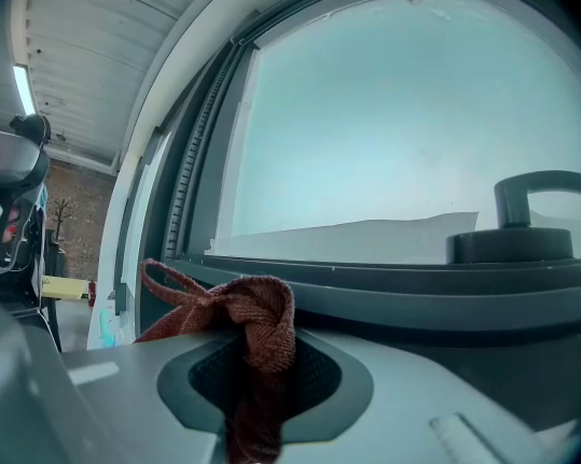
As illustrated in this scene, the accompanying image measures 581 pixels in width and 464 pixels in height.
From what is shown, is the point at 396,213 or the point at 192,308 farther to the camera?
the point at 396,213

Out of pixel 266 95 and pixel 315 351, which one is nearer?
pixel 315 351

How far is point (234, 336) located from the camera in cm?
7.4

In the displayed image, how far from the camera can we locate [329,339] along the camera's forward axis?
0.254 feet

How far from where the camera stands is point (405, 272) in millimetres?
82

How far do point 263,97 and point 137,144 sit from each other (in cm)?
276.8

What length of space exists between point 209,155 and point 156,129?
2.219 meters

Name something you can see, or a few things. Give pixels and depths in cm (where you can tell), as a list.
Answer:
- knotted cloth [253,323]: 7.9 cm
- black handle [513,202]
- frame rail [410,286]: 7.8 cm

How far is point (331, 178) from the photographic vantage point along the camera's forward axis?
0.617 ft

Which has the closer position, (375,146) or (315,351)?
(315,351)

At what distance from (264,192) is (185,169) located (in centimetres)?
16.2

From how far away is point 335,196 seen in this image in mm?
181

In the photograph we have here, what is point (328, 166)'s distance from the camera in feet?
0.635

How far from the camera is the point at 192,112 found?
29.1 cm

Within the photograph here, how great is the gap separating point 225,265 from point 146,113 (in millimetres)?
2436

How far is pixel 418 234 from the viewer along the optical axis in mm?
128

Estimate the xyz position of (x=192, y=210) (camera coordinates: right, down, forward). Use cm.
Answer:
(-17.4, -4.1, 25.9)

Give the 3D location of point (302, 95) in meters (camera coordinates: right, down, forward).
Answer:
(0.027, -0.245, 0.248)
